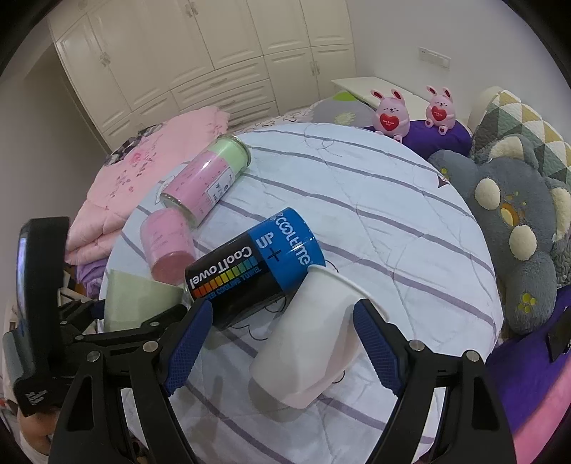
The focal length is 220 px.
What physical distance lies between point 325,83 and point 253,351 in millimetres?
2039

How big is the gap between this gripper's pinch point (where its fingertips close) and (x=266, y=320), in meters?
0.069

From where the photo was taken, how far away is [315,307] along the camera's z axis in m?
0.126

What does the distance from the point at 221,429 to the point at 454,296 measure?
0.792ft

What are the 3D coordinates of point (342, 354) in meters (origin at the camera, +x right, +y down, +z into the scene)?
(0.037, 0.067, 0.118)

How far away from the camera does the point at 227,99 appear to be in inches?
58.17

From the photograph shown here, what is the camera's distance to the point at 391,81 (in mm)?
1096

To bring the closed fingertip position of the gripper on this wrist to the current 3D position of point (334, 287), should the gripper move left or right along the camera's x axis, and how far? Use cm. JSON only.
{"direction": "right", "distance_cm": 3.0}

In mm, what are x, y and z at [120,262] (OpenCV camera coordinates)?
(-256, 28, 280)

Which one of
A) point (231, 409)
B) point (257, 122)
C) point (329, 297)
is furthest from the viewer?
point (257, 122)

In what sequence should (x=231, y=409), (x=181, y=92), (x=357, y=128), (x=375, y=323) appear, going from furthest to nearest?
(x=181, y=92)
(x=357, y=128)
(x=231, y=409)
(x=375, y=323)

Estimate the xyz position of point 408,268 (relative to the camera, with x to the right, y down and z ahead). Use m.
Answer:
(0.120, 0.023, 0.185)

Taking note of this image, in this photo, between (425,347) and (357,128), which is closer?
(425,347)

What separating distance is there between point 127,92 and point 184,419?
2.073 m

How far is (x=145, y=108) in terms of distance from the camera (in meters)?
1.303

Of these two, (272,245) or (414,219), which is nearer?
(272,245)

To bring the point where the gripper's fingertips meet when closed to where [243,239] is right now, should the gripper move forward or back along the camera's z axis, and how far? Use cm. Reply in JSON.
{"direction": "forward", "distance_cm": 4.1}

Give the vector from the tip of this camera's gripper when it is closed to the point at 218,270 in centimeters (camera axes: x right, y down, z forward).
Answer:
(-4.8, -1.8, 2.9)

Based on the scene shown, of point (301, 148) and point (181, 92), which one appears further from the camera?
point (181, 92)

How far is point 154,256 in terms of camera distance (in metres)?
0.198

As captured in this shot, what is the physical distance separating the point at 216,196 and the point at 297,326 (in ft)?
0.676

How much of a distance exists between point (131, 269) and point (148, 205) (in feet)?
0.437

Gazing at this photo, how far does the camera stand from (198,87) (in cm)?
133.0

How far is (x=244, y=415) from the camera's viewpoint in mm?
141

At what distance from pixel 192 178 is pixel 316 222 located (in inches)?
6.17

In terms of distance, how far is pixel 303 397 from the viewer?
112 mm

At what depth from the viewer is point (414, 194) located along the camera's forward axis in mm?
230
